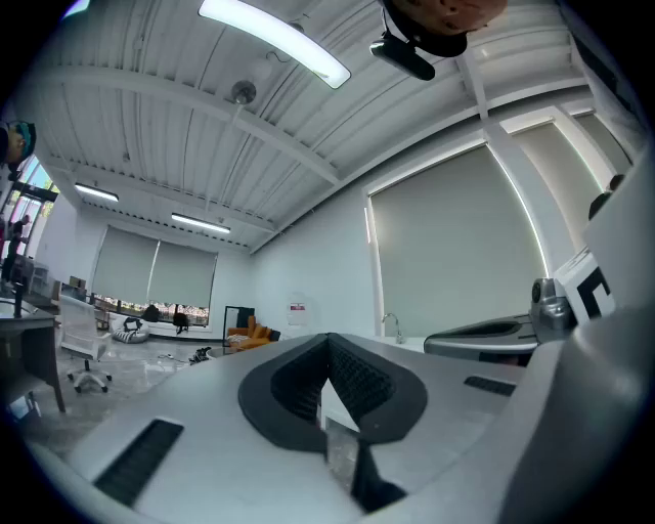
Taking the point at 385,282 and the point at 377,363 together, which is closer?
the point at 377,363

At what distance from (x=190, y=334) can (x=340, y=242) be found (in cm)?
432.3

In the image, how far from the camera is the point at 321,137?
1464 mm

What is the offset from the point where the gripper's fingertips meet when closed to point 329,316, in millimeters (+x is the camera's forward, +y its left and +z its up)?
(1703, -54, -642)

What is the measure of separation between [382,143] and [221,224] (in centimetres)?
358.8

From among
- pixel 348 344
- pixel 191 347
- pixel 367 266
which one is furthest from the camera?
pixel 191 347

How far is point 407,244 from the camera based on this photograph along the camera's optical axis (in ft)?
4.802

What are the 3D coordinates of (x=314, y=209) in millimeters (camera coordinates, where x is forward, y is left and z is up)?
(2577, 159, 876)

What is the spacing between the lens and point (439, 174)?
127.7 centimetres

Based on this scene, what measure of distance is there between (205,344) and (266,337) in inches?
85.05

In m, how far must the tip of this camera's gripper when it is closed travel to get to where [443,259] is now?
1.506

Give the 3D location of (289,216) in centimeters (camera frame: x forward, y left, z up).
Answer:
(285.6, 66.8, 83.7)

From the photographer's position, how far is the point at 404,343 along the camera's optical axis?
1084mm

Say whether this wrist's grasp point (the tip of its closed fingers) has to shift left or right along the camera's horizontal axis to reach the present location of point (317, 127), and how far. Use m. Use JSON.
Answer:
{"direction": "left", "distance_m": 0.075}

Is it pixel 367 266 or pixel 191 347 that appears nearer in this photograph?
pixel 367 266

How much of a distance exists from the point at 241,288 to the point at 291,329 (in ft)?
9.940

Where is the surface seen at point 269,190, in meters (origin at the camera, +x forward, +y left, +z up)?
(2.313, 0.883, 1.128)

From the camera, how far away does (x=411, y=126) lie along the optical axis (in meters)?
1.191

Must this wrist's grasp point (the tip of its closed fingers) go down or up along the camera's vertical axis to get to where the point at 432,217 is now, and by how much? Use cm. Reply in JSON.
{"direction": "up", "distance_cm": 47.3}

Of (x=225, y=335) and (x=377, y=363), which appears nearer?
(x=377, y=363)

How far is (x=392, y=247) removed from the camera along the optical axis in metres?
1.589

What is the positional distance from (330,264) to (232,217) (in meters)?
2.128

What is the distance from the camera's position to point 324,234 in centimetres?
221.7

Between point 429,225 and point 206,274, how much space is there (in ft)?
16.039

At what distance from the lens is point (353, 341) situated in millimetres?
93

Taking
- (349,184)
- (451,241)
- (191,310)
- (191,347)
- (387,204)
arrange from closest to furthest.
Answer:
(451,241) → (387,204) → (349,184) → (191,347) → (191,310)

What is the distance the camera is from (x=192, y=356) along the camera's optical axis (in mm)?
2065
